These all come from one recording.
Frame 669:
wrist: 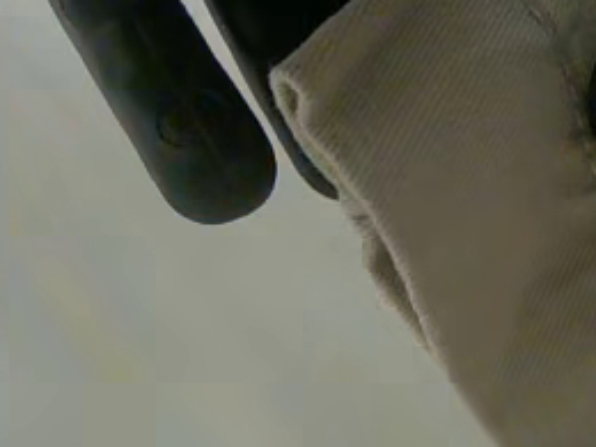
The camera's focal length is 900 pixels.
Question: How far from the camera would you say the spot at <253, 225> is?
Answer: 22.9 in

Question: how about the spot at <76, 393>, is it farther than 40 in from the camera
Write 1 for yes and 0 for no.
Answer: 0

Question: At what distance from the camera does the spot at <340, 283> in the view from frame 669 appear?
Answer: 22.1 in

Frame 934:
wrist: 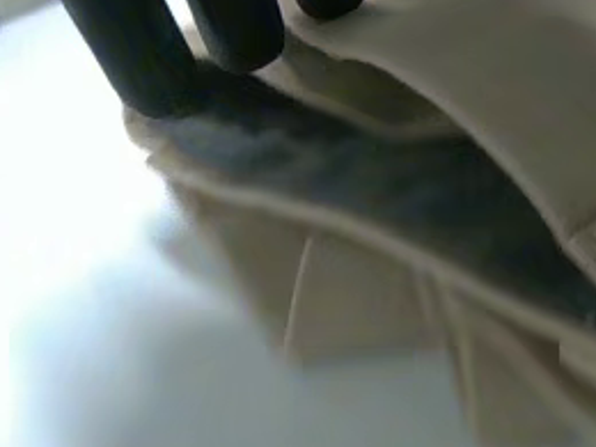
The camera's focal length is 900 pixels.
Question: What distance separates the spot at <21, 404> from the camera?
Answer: 14.1 in

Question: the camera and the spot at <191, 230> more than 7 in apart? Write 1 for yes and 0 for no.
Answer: 1

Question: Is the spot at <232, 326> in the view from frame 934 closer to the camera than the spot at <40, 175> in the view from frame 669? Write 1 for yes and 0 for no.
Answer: 1

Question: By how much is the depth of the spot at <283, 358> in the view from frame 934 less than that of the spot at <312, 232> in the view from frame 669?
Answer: 9.2 in

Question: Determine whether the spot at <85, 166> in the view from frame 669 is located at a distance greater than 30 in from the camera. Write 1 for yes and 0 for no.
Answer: 0

